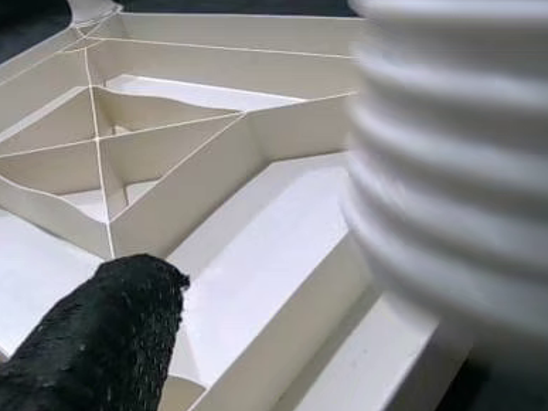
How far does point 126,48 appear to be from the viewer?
509mm

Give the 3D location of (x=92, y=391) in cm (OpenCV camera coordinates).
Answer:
(-2.0, 2.1, 6.4)

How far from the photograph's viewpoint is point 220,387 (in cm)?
16.8

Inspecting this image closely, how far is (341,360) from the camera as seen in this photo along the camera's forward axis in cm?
19.2

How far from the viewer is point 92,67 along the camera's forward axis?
0.51 metres

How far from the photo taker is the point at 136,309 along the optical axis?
8.1 centimetres

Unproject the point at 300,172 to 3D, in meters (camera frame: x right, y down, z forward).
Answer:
(0.016, -0.019, 0.318)

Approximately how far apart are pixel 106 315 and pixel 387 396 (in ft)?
0.33

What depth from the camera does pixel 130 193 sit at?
1.110 feet

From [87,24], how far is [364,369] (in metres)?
0.49

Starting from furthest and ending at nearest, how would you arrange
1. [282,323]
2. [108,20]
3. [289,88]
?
[108,20], [289,88], [282,323]

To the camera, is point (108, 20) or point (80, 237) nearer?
point (80, 237)

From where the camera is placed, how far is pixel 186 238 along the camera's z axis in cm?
29.9

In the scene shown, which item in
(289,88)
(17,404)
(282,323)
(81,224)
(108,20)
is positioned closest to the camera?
(17,404)

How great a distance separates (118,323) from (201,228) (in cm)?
22.7

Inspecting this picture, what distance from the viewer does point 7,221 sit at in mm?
367

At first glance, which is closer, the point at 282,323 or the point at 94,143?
the point at 282,323

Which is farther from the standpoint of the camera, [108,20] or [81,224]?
[108,20]

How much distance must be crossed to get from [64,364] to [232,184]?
0.26m

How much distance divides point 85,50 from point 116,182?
0.23m

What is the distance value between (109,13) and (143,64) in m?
0.12

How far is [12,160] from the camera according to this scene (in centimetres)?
37.2

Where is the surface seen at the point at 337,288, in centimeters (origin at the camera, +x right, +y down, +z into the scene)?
(2.3, 3.0, 20.3)
